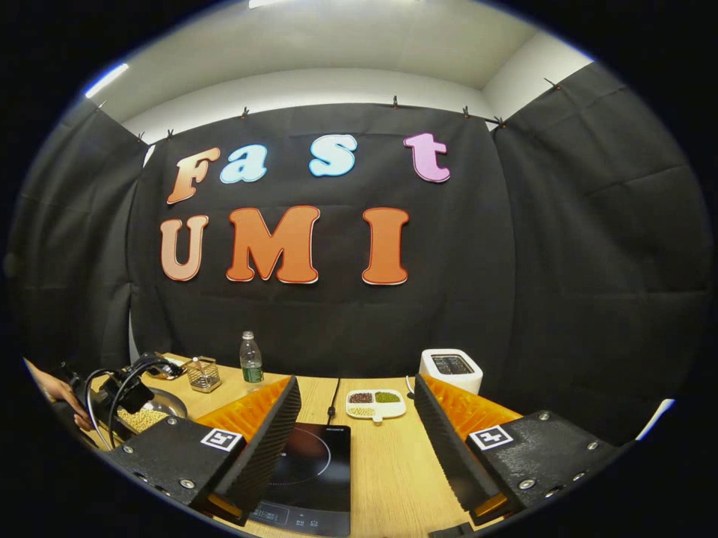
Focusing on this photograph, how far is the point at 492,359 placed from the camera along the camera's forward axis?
0.68 meters

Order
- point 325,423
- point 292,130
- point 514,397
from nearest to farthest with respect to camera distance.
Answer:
1. point 325,423
2. point 514,397
3. point 292,130

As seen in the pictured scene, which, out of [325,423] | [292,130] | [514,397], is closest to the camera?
[325,423]

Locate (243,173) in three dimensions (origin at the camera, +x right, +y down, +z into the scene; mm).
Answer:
(-408, -387, 717)

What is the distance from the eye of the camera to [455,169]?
70.9 cm

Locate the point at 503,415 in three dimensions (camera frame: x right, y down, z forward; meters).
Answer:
(0.068, 0.076, 0.075)

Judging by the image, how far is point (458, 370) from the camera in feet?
1.44

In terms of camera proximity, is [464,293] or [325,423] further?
[464,293]

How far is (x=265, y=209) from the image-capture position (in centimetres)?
69.9

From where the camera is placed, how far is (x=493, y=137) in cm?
77.1

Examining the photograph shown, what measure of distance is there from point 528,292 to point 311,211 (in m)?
0.76

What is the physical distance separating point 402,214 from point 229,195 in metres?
0.59

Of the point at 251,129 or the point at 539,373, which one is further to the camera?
the point at 251,129

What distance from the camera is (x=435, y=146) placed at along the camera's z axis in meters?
0.71

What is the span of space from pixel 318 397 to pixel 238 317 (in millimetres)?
389

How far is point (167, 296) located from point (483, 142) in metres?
1.43

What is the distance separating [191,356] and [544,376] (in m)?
1.28

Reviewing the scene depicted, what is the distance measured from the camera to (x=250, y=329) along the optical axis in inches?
27.76

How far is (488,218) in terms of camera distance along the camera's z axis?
70.1 cm

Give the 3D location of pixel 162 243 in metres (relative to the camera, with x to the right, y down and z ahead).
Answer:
(-0.780, -0.123, 0.708)

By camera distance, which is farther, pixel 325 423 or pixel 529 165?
pixel 529 165

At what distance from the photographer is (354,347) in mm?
713

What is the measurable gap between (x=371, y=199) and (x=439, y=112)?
0.58 metres
